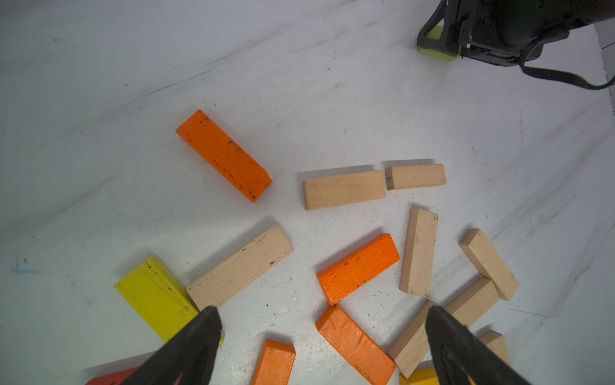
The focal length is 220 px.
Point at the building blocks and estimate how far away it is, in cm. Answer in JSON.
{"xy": [356, 267], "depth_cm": 21.9}
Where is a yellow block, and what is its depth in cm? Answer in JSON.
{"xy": [157, 300], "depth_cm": 17.0}
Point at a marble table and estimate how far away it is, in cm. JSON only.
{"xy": [100, 133], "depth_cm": 18.4}
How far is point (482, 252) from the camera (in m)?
0.266
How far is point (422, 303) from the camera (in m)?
0.251
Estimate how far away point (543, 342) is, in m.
0.296
